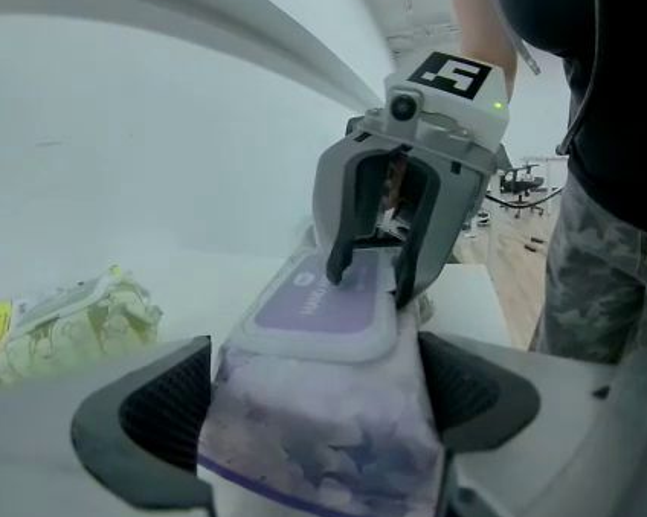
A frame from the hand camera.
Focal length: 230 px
checking depth order, point [275, 337] or the soft bag at [324, 426] nearer the camera?
Answer:
The soft bag at [324, 426].
Depth check: which is nearer the camera, point [370, 421] or point [464, 192]?
Answer:
Point [370, 421].
In this picture, how far from the camera is point [299, 244]? In cm, please.
Answer:
97.9 centimetres.
Check: point [344, 321] nearer than 7 centimetres to camera? Return a boolean.
Answer:
False
How far away does point [240, 362] sit from the point where this was shot? In cm, please.
Answer:
9.7 centimetres.
